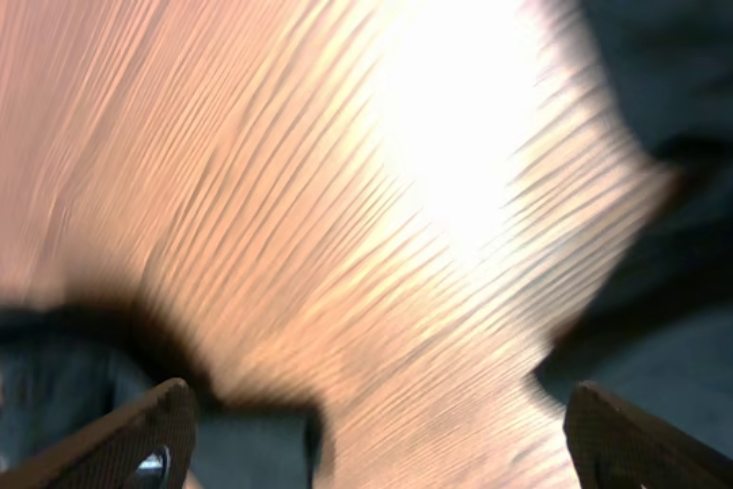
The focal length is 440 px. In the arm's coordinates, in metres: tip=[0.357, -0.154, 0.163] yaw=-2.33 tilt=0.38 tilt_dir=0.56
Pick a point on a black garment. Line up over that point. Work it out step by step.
Black garment: at (692, 338)
Where the gripper would land: (491, 213)
Offset right in the image: about 0.097 m
Offset up in the image: about -0.041 m
Image right, in the arm's axes = (cos(yaw), sin(yaw)) = (cos(-2.33), sin(-2.33)) = (-0.688, -0.725)
Image up, in the arm's axes = (-sin(yaw), cos(yaw)) = (0.725, -0.688)
Move = offset right * image right + offset up * image up = 0.097 * (-0.688, -0.725) + (-0.041) * (0.725, -0.688) = (-0.096, -0.042) m
New position = tip + move = (0.357, -0.154) + (-0.096, -0.042) = (0.261, -0.196) m
Length of the move = sqrt((-0.096)^2 + (-0.042)^2) = 0.105 m
Lined up before moving (within 0.02 m)? 0.105 >= 0.02, so no
